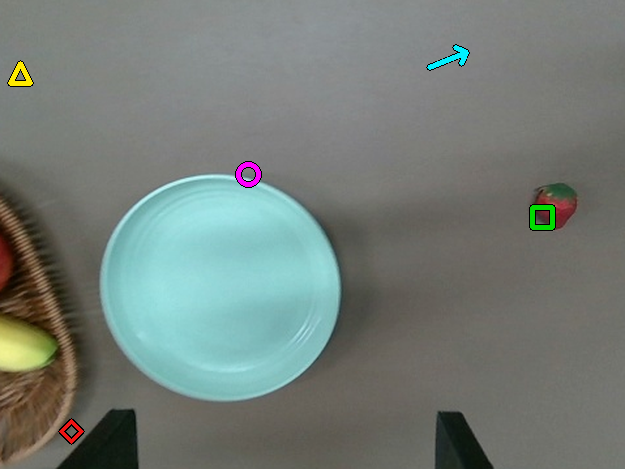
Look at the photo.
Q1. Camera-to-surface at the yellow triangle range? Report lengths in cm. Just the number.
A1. 40.9

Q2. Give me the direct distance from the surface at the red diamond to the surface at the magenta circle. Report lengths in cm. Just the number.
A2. 30.2

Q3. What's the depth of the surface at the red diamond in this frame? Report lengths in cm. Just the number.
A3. 48.4

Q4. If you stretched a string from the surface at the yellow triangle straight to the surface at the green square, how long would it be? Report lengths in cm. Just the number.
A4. 44.8

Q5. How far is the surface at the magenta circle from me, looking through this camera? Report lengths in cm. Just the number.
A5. 42.6

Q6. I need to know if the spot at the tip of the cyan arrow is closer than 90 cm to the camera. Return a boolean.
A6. True

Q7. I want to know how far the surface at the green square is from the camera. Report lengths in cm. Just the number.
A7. 42.6

